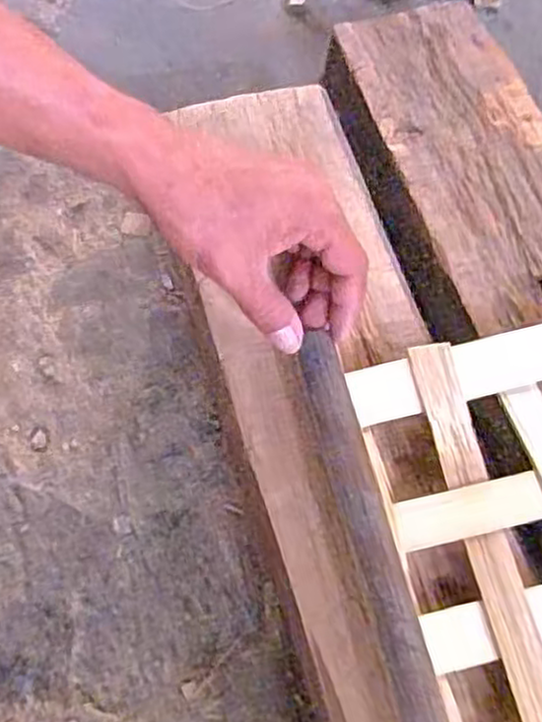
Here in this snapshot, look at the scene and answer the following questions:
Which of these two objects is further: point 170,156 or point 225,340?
point 225,340

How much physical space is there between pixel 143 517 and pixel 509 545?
192 mm

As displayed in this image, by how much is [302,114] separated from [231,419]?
19.1 cm

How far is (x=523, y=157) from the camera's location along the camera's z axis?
17.85 inches

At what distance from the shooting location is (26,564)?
40.2 cm

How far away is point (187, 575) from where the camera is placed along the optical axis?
0.404 meters

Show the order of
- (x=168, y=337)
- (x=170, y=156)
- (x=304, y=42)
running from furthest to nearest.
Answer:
1. (x=304, y=42)
2. (x=168, y=337)
3. (x=170, y=156)

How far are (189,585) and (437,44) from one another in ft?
1.237

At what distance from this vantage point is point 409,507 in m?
0.359

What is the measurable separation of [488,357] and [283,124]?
185mm

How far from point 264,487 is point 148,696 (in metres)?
0.123

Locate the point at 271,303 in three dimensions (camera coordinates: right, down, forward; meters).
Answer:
(0.000, -0.029, 0.357)

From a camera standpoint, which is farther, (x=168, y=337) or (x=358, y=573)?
(x=168, y=337)

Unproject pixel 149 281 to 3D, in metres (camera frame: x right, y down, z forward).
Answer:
(-0.080, -0.053, 0.465)

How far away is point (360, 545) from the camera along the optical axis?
1.152 ft

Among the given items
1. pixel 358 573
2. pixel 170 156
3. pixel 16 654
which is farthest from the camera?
pixel 16 654

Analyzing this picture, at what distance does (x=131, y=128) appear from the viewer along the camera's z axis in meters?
0.299

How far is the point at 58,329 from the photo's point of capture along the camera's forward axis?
1.487 feet

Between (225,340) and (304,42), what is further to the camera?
(304,42)

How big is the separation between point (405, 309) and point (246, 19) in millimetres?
283

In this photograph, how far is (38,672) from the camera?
1.261ft

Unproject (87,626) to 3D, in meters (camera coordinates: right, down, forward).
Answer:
(-0.097, 0.138, 0.393)

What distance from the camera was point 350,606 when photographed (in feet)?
1.159
